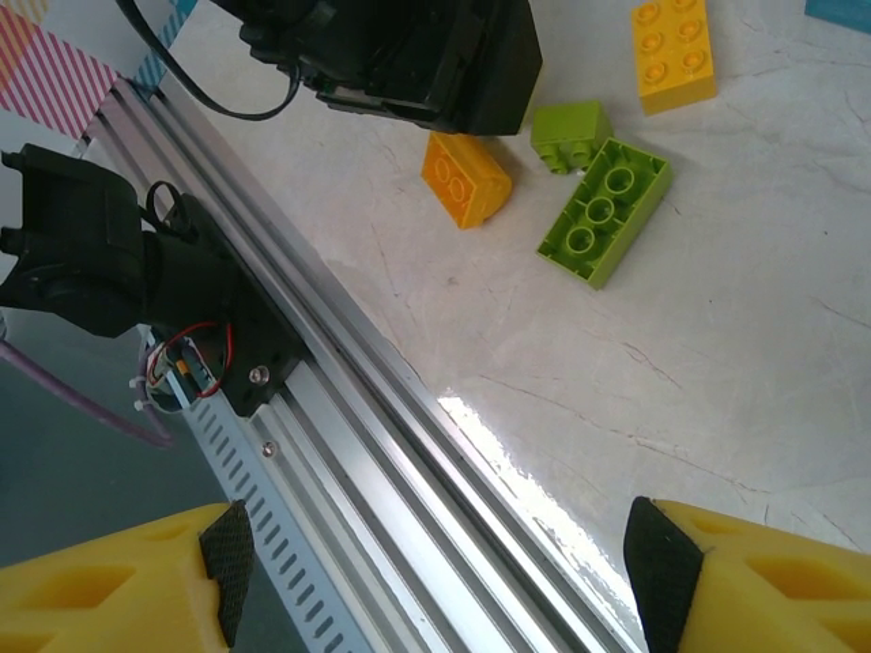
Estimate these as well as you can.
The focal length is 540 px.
Q: What's the depth to the yellow-orange lego at (x=670, y=27)? A rough figure will do. Say it as you would aloud.
A: Twenty-five centimetres
Q: What's the depth to the green lego at (x=621, y=191)? A rough figure will do. Say it as you would aloud.
A: Twenty-four centimetres
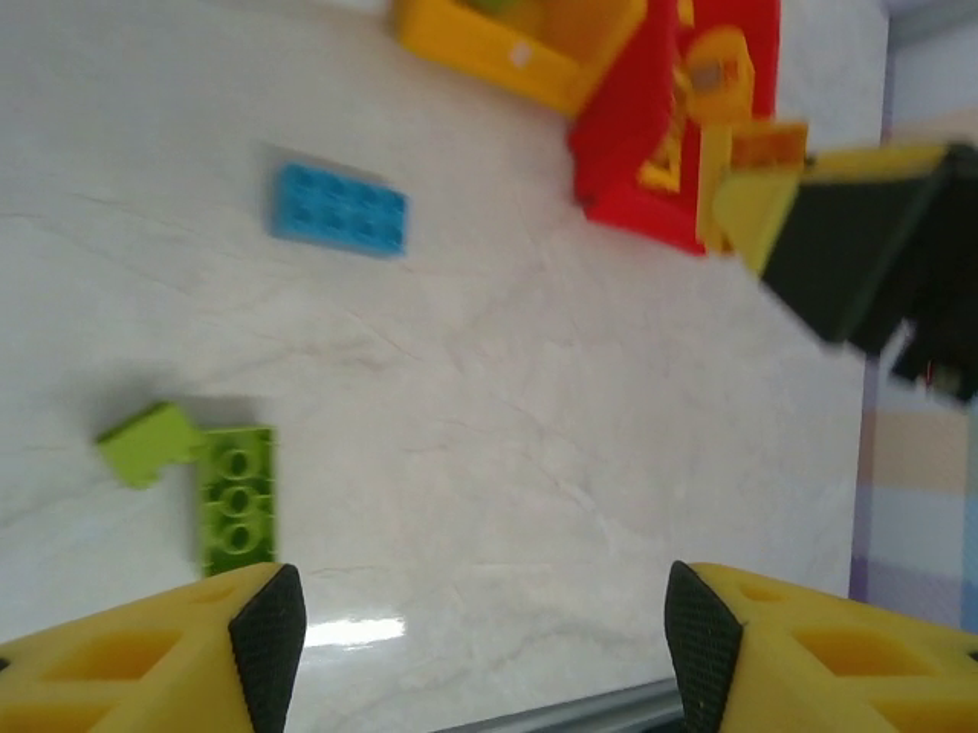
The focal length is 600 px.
Q: What's the depth to the blue lego at (x=324, y=206)? A rough figure will do. Say it as you would aloud.
A: Twenty-eight centimetres
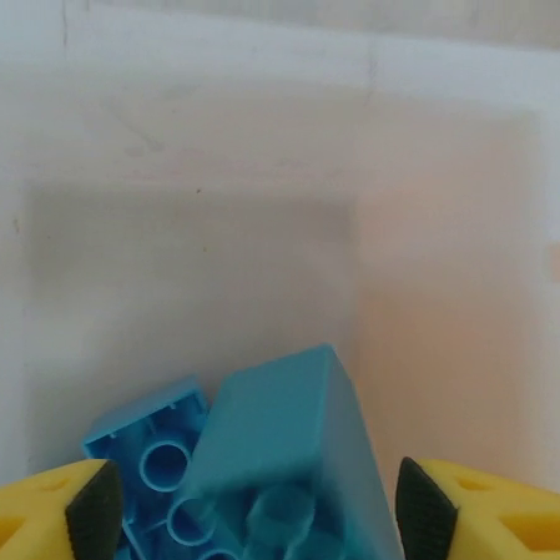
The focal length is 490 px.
Q: What's the depth to the white bin at (x=120, y=200)? A rough figure will do. Say it as you would aloud.
A: Fourteen centimetres
